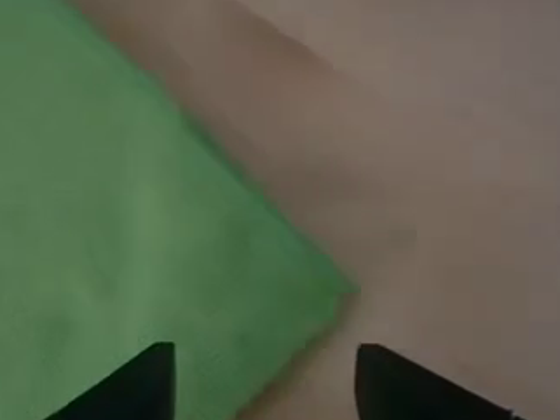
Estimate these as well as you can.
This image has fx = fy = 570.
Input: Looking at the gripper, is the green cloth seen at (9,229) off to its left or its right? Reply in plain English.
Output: Relative to the end effector, the green cloth seen at (9,229) falls on the left.
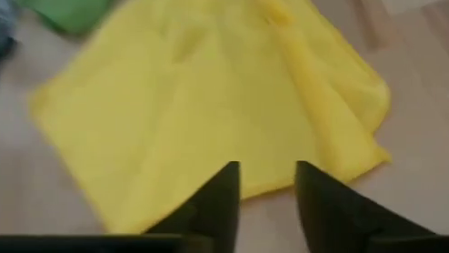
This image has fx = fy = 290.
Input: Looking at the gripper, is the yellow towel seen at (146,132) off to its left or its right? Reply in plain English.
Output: Relative to the end effector, the yellow towel seen at (146,132) falls on the left.
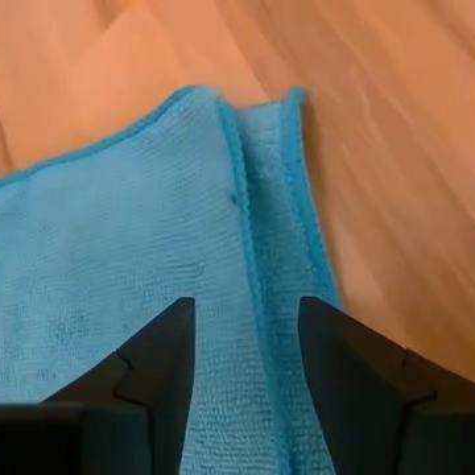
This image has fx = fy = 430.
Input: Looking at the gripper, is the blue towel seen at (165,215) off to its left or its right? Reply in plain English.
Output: Relative to the end effector, the blue towel seen at (165,215) falls on the left.
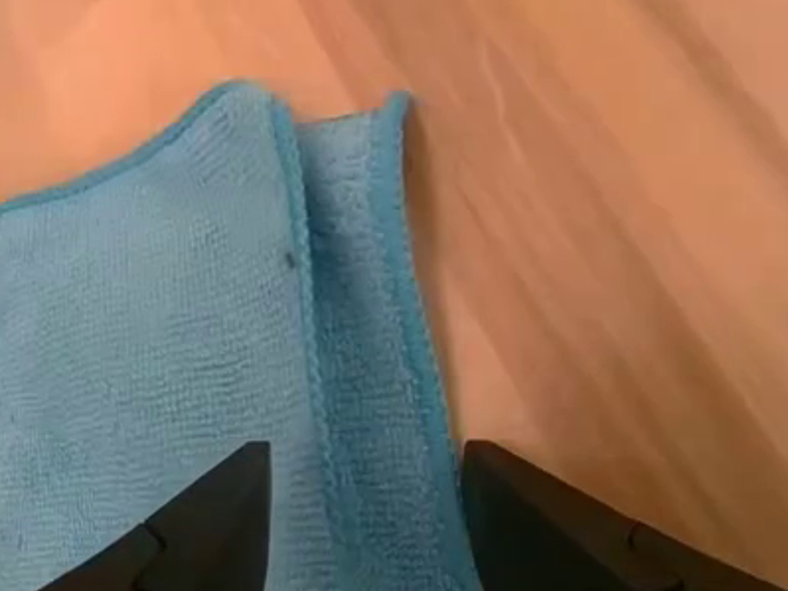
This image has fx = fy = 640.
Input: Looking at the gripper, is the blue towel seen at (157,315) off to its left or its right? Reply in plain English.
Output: Relative to the end effector, the blue towel seen at (157,315) falls on the left.
